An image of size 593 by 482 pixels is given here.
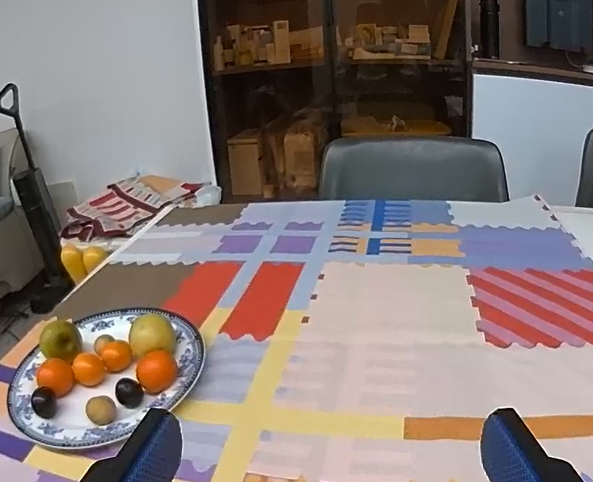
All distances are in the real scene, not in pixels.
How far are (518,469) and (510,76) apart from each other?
1.28 meters

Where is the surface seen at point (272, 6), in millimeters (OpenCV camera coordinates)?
(-92, -796, 1389)

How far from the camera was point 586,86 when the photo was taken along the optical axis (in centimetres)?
106.8

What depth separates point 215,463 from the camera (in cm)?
31.2

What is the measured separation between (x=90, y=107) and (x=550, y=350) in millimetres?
2011

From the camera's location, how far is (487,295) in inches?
19.50

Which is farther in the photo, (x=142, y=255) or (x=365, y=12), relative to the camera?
(x=365, y=12)

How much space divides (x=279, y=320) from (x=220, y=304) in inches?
3.30

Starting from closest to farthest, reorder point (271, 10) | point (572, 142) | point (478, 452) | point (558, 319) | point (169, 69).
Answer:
1. point (478, 452)
2. point (558, 319)
3. point (572, 142)
4. point (271, 10)
5. point (169, 69)

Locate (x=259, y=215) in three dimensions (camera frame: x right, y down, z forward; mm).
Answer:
(-66, -45, 803)

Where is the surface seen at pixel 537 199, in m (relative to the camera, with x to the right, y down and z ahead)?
(0.461, -0.089, 0.784)

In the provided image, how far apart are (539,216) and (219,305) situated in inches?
22.11

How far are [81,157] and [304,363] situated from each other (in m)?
1.92

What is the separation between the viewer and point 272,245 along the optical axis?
682 millimetres

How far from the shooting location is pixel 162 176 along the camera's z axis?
1863mm

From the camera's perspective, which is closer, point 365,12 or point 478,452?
point 478,452

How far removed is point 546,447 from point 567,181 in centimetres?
115.4

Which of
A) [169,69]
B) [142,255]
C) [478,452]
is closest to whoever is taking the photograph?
[478,452]

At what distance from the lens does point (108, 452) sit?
1.061 feet

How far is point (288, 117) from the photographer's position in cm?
154.3

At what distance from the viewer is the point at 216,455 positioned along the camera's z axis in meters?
0.32

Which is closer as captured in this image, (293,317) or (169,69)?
(293,317)

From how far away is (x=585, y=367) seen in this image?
1.176ft
